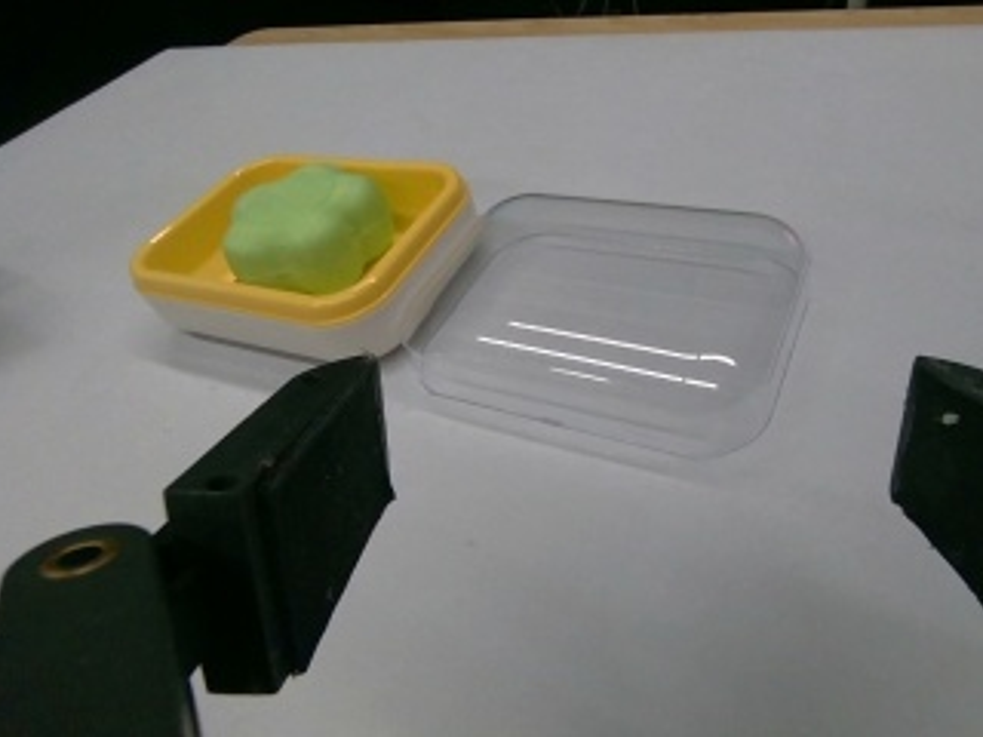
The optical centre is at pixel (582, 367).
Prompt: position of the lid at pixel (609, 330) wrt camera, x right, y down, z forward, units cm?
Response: 1.0, -1.4, 24.5

